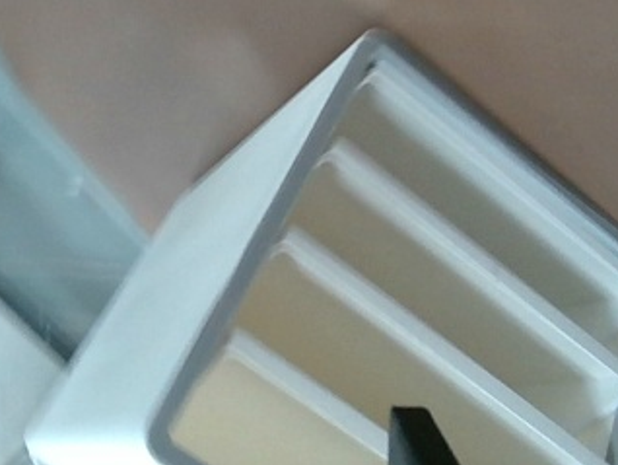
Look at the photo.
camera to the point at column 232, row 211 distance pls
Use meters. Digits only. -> 0.468
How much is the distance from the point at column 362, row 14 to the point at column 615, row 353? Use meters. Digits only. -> 0.278
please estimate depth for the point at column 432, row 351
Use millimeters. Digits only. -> 439
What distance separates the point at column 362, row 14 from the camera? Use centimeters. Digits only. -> 48.1
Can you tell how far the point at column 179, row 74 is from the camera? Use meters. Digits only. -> 0.619
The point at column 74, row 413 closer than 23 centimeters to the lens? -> no
